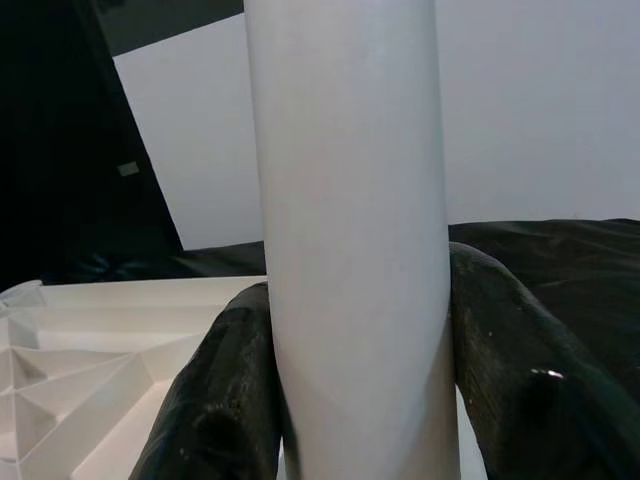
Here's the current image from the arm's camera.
Looking at this photo, what's the depth of the spot at (107,444)? (Unit: mm) Reply in plain English.
Answer:
Around 249 mm.
distance from camera to the spot at (330,191)? (Unit: mm) Reply in plain English.
Answer:
Maybe 63 mm.
How far is the spot at (79,34) from where the picture was taken? (Unit: mm) Reply in plain English.
Answer:
Around 713 mm.
What distance separates the spot at (107,444) from the spot at (79,34)? (Unit: mm) Reply in plain English.
Answer:
Straight line: 733 mm.
